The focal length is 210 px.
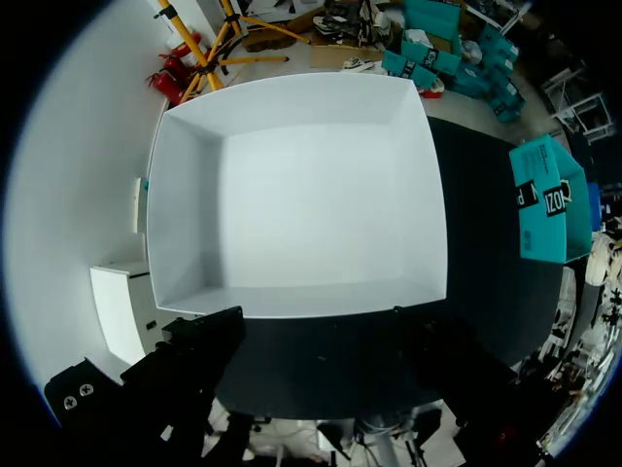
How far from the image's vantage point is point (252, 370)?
1.156 ft

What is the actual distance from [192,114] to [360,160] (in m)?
0.292

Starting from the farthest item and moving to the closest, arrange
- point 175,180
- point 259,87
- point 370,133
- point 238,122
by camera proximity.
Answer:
1. point 370,133
2. point 238,122
3. point 175,180
4. point 259,87

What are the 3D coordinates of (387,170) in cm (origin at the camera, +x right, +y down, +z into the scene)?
(12.5, -12.1, 33.3)

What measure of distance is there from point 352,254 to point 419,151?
19.4 cm

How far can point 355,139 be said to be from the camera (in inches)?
13.08

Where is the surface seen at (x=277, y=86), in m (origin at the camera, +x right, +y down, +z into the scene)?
(-0.052, -0.206, 0.217)

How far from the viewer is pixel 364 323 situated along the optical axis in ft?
1.137

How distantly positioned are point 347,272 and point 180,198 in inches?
12.10

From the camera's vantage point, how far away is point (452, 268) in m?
0.345

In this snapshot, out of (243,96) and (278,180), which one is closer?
(243,96)

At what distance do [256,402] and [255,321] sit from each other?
0.229 meters

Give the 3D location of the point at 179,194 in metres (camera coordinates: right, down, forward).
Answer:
(-0.225, -0.074, 0.277)

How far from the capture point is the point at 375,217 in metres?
0.336

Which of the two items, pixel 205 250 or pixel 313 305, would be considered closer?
pixel 313 305

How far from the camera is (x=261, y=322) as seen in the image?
1.151 ft

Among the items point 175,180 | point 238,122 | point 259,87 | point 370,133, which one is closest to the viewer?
point 259,87

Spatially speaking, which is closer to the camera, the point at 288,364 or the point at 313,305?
the point at 313,305

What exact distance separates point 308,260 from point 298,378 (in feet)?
0.830

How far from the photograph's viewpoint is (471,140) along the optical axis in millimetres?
340

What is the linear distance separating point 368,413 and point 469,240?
0.459m

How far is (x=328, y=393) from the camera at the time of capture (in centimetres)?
35.1

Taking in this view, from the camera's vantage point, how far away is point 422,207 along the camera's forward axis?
249mm
